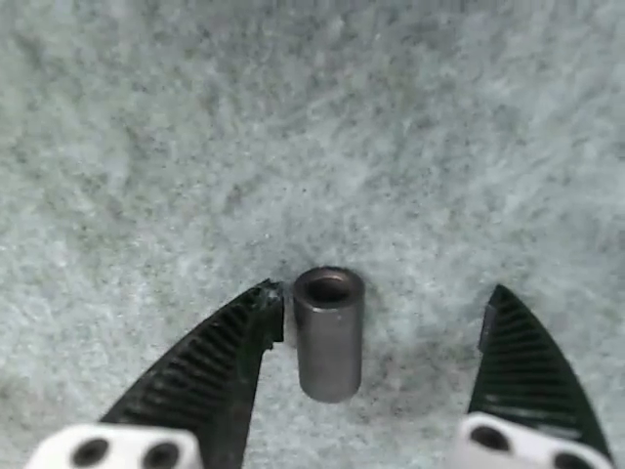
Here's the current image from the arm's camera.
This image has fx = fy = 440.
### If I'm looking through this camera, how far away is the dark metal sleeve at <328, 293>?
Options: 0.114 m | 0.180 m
0.114 m

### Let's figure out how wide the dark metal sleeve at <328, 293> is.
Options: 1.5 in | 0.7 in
0.7 in

